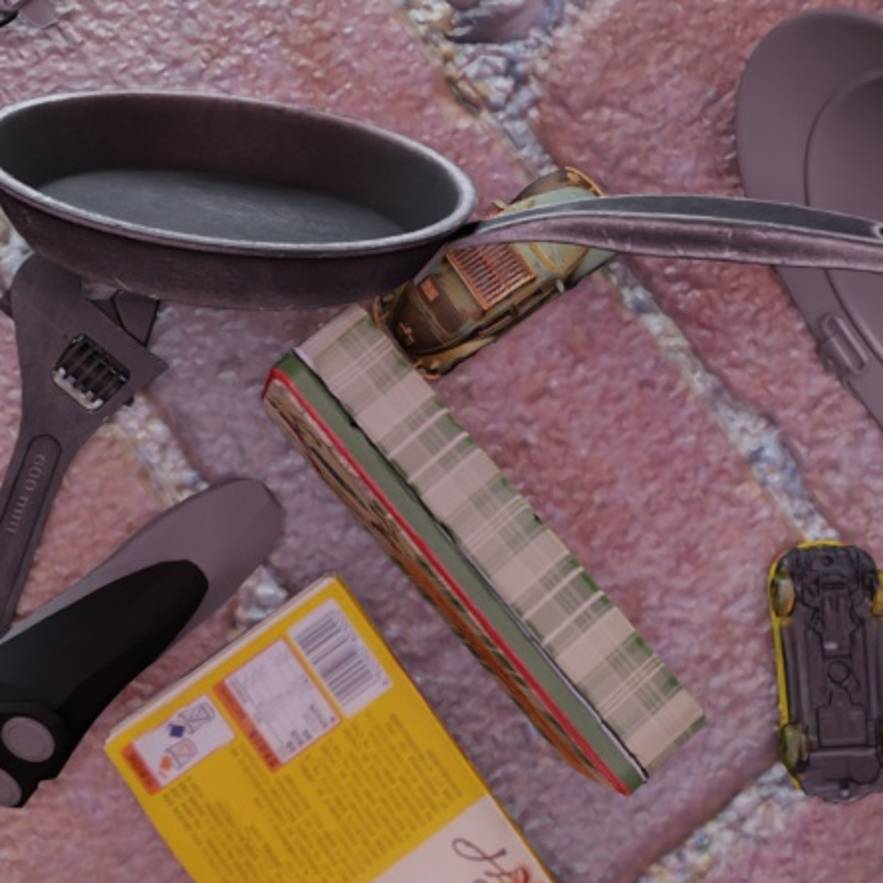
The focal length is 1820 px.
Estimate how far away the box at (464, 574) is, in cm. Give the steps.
Opposite edges: (303, 341), (657, 766)
Physical size ≈ 21.3 cm
Size in the image = √((657 − 303)² + (766 − 341)²) = 553 px
Depth = focal length × physical size / size in the image = 1820 × 21.3 / 553 = 70.1 cm
